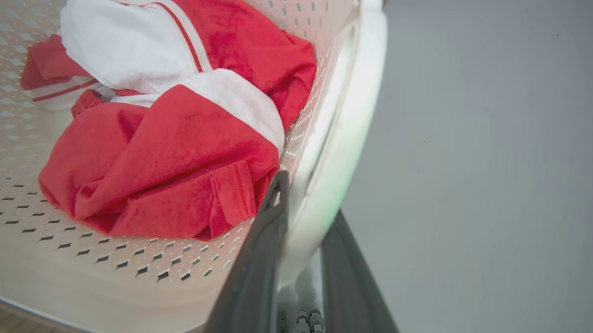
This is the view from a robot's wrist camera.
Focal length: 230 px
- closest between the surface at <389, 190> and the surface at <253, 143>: the surface at <253, 143>
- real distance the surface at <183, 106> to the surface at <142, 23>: 10.2 cm
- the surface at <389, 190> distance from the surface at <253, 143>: 24.6 cm
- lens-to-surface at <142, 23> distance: 19.7 cm
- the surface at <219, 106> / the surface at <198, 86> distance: 2.2 cm
